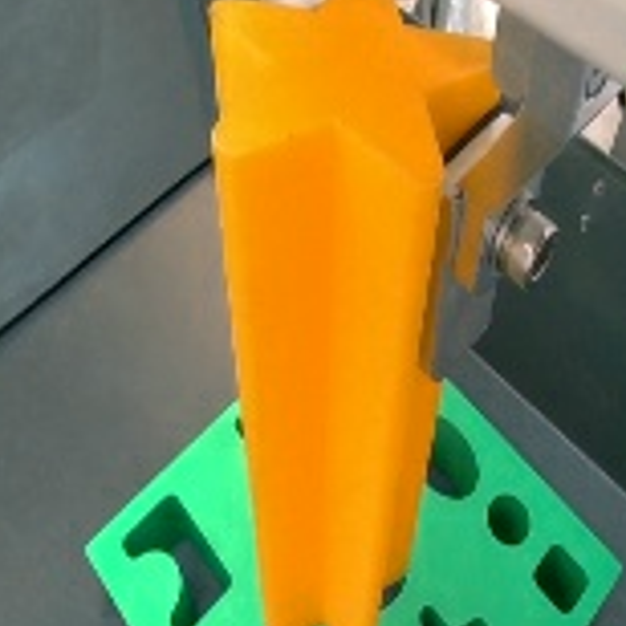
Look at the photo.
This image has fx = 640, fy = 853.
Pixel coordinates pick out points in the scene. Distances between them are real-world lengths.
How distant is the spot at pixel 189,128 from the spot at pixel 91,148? 8.9 cm
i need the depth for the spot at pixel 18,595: 41.4 cm
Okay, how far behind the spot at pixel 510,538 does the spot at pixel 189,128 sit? 19.3 cm
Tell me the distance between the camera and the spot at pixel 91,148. 55.5 cm
